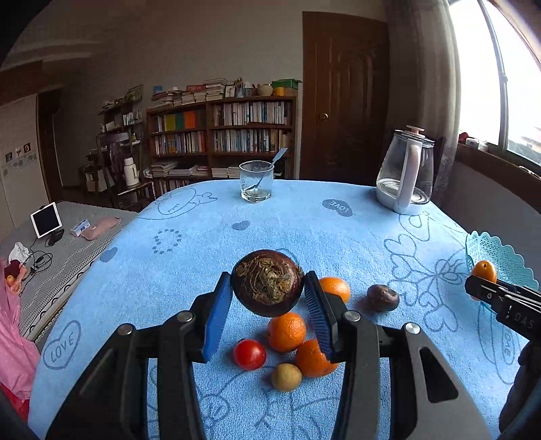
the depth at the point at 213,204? 0.44 m
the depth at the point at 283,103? 1.63 m
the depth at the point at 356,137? 1.75 m
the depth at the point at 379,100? 1.50 m
